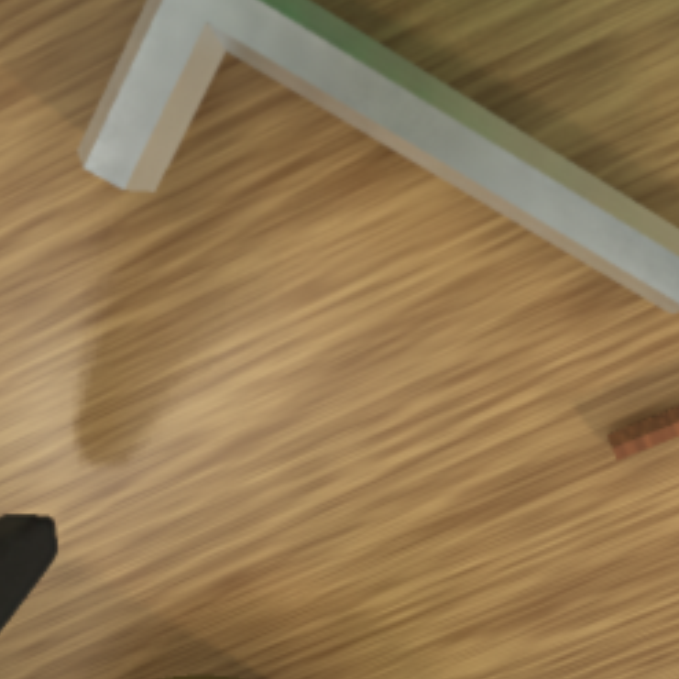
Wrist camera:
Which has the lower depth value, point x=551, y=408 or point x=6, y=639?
point x=551, y=408

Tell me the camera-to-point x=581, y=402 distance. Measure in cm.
11.0 centimetres

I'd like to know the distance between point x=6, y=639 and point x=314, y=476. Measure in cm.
5.2 centimetres

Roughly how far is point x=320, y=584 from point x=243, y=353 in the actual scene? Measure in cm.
3.7 centimetres

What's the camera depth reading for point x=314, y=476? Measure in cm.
11.9 centimetres

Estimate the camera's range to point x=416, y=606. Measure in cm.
12.6 centimetres

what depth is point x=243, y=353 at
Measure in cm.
11.2 centimetres

